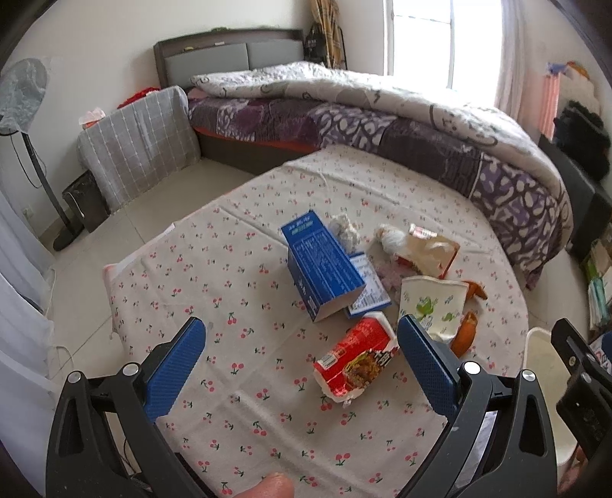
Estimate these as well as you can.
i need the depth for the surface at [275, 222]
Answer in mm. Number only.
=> 459
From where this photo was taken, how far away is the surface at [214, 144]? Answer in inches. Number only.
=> 43.6
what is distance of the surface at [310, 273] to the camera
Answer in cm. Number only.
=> 29.8
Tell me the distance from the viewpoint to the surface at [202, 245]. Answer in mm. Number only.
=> 403
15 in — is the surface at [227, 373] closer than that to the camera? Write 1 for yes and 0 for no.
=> 1
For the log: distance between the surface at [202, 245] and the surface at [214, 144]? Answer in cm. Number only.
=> 95.4
